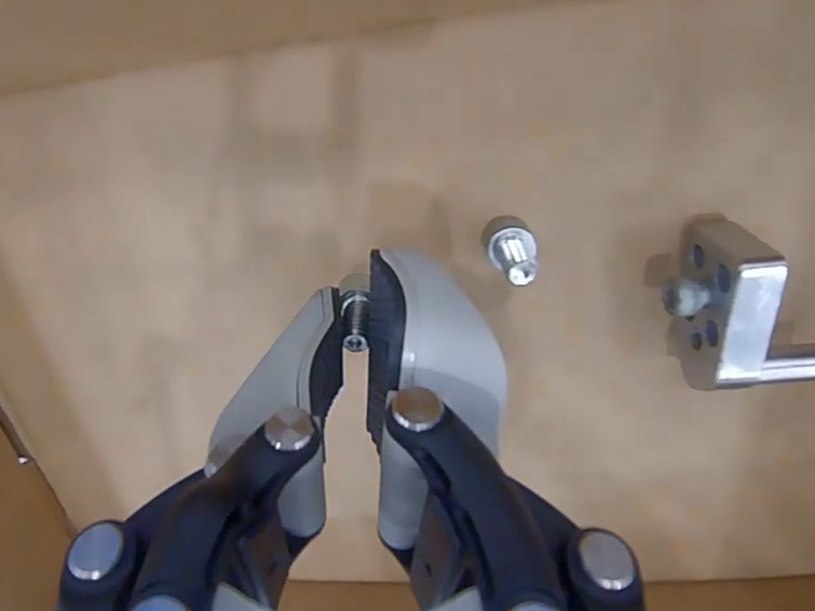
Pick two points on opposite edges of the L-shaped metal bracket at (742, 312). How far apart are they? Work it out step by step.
True size ~ 4.1 cm
Edge pixels: (717, 217), (761, 384)
Size in the image = sqrt((761 - 717)**2 + (384 - 217)**2) = 173 px
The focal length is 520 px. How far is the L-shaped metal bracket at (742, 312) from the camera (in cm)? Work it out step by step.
Distance = focal length * true size / size in the image = 520 * 4.1 / 173 = 12.3 cm
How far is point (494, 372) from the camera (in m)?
0.103
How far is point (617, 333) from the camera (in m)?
0.144
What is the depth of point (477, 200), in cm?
13.1
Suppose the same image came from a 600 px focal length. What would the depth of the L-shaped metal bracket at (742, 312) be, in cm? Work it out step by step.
Distance = focal length * true size / size in the image = 600 * 4.1 / 173 = 14.2 cm
